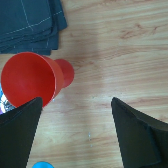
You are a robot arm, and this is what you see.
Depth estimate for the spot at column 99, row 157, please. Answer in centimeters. 37.7 cm
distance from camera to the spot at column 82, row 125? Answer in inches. 14.5 in
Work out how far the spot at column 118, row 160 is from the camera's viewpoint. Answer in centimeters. 37.5 cm
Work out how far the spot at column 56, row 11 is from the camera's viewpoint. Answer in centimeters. 31.4 cm
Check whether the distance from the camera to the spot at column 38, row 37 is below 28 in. yes
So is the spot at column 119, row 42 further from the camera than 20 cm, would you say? yes
